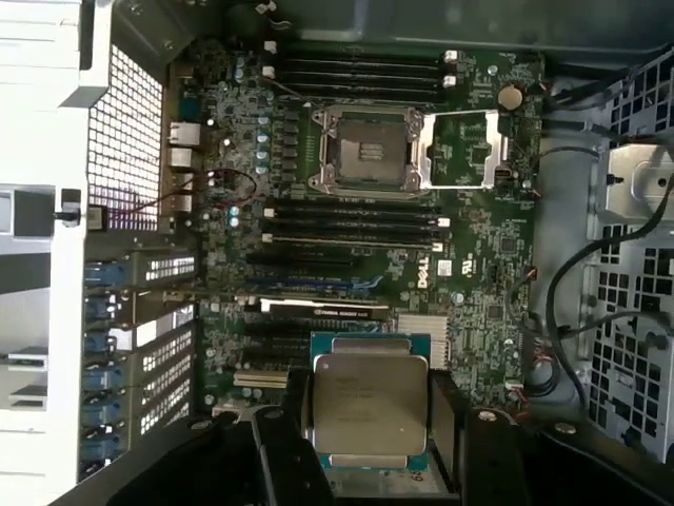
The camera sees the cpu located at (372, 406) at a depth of 156 millimeters.
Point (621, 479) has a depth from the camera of 90 millimeters.
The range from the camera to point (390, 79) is 351 millimeters.
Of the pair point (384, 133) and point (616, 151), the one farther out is point (384, 133).
